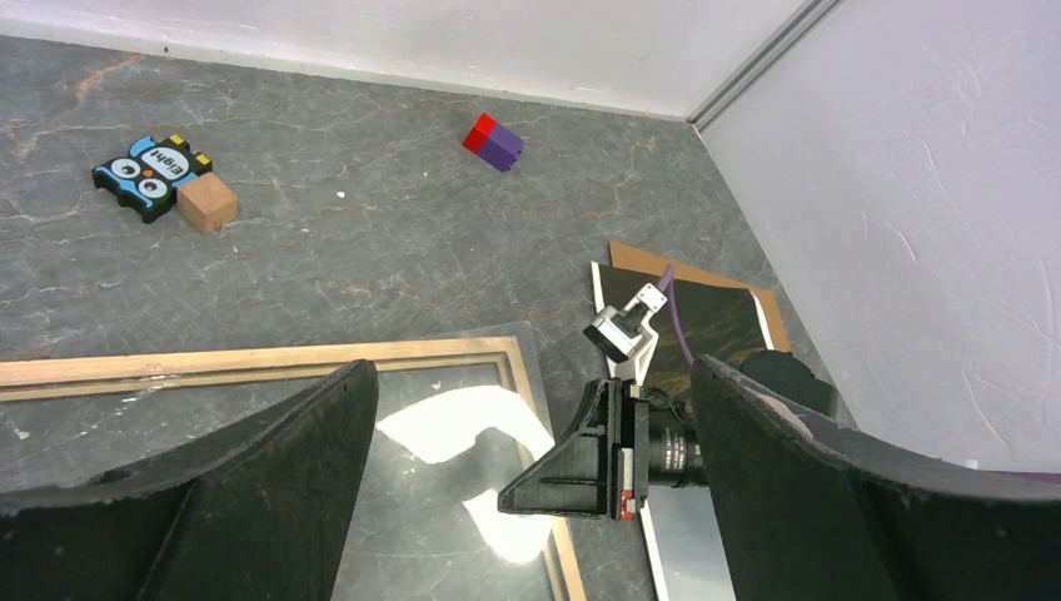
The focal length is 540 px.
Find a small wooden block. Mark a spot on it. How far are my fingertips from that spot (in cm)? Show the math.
Where the fingertips would meet: at (532, 370), depth ~ 14.9 cm
Small wooden block: at (208, 199), depth ~ 41.3 cm
Forward = object depth - fingertip depth = 41.3 - 14.9 = 26.4 cm
Right of the fingertips ~ -25.3 cm
Down from the fingertips ~ -9.7 cm
Distance = sqrt(forward**2 + right**2 + down**2) = sqrt(26.4**2 + (-25.3)**2 + (-9.7)**2) = 37.8 cm
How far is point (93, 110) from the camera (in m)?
0.43
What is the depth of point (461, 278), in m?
0.54
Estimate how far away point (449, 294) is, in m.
0.52
